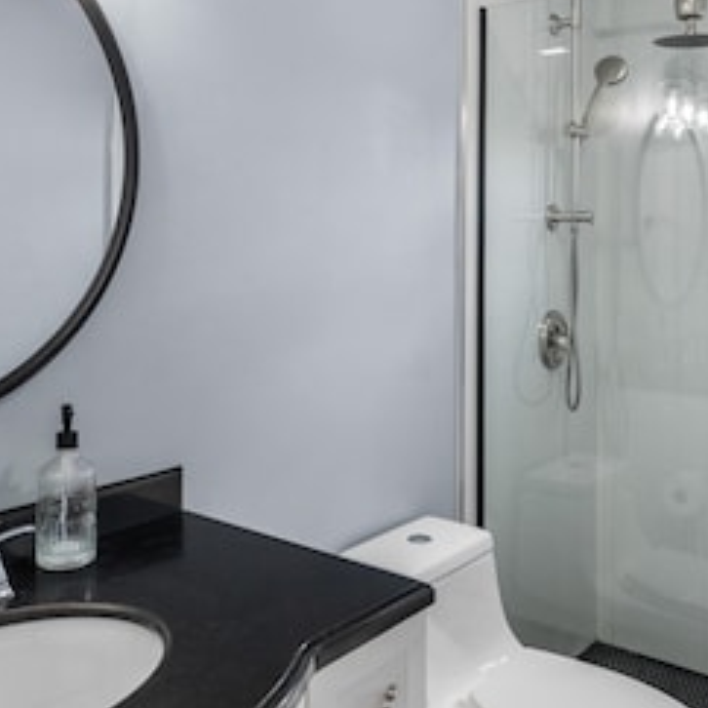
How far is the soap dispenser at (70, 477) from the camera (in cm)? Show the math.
Edges: (66, 403), (66, 572)
Actual size ≈ 25.8 cm
Apparent size = 572 − 403 = 169 px
Focal length ≈ 890 px
Distance = focal length × actual size / apparent size = 890 × 25.8 / 169 = 135.9 cm
